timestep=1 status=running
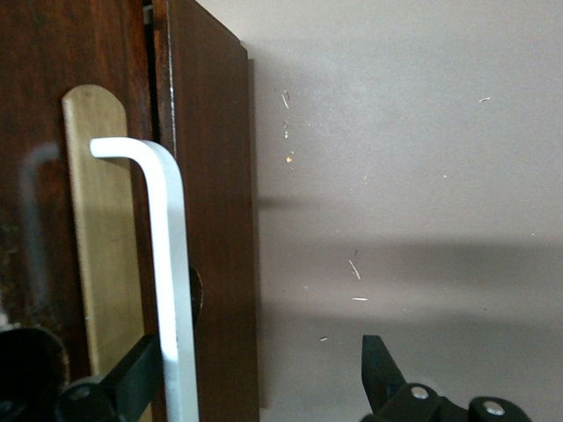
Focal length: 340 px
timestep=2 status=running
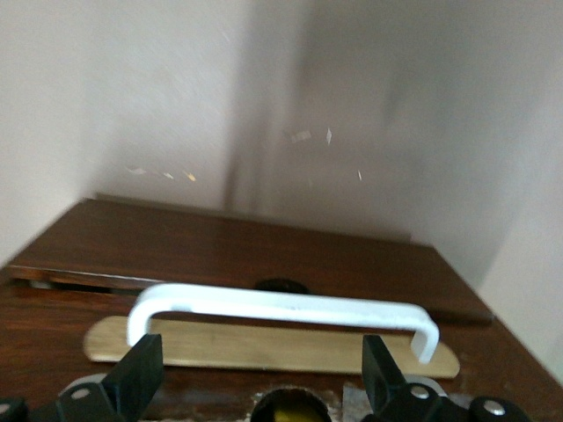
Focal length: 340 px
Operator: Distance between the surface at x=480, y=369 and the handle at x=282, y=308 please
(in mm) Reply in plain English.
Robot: Straight line: 133mm.
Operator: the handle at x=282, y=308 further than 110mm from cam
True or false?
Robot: true
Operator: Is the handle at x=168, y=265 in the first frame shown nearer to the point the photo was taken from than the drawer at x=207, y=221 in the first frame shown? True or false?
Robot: true
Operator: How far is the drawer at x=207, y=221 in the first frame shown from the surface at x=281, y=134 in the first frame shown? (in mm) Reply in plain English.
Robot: Estimated: 103mm.
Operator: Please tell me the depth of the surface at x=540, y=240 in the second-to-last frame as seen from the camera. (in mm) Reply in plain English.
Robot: Depth: 227mm.
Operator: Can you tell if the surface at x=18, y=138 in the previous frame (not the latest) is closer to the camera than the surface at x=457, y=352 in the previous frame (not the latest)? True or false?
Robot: true
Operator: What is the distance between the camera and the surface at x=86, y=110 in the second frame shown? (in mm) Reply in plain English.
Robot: It's 263mm away.
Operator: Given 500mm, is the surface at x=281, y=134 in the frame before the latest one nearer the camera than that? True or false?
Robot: true
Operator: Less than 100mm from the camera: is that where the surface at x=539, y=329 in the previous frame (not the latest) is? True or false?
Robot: false
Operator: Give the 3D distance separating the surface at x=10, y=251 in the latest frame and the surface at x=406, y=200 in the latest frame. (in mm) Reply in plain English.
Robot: Roughly 370mm.
